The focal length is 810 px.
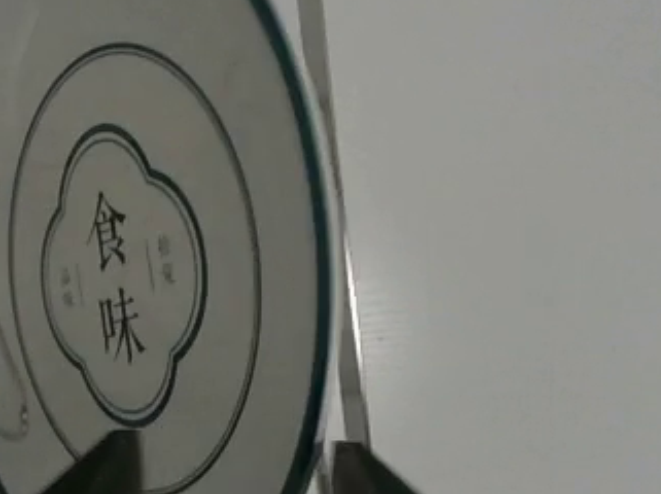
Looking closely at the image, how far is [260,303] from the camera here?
143 mm

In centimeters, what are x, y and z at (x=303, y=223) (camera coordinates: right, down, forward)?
(-0.5, -0.4, 13.4)

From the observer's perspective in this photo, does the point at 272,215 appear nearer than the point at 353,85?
Yes

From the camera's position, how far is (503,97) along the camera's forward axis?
0.373 metres

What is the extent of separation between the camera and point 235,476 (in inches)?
5.92

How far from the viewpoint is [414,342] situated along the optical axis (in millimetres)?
346

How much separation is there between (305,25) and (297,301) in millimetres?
224

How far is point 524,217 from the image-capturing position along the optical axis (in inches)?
14.66

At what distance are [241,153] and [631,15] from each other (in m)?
0.316

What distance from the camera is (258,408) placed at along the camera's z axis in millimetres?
145

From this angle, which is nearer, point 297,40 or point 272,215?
point 272,215

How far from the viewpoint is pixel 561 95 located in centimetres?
38.5

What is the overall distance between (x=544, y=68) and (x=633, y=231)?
87mm

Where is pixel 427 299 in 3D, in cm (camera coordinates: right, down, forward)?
(4.0, 2.3, 35.0)

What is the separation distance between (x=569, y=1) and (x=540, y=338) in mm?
153

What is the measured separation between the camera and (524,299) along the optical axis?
0.369 m

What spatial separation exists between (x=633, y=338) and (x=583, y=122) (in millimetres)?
103

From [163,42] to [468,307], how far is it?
0.757 ft

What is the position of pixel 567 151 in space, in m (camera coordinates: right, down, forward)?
(0.105, -0.042, 0.384)

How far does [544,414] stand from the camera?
36.9cm
